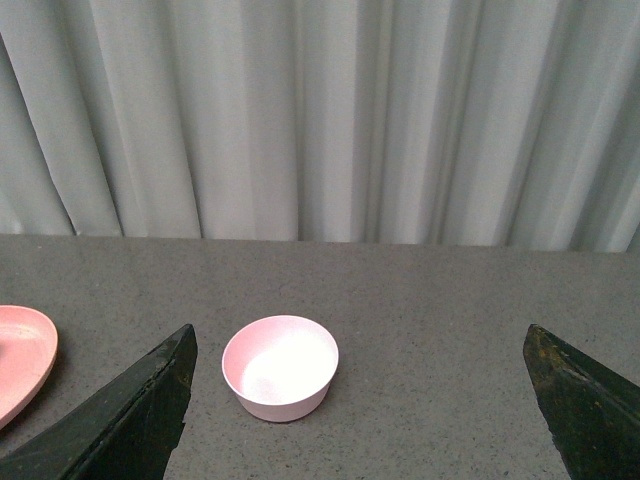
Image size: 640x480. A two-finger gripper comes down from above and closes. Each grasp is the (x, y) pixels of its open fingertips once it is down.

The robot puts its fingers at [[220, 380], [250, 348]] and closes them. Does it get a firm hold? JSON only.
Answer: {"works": false, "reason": "finger_hits_object"}

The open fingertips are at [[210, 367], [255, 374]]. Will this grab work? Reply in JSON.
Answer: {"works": true}

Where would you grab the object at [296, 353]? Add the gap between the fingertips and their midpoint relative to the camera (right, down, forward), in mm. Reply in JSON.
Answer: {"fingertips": [[301, 366], [354, 370]], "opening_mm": 60, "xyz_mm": [8, 138, 442]}

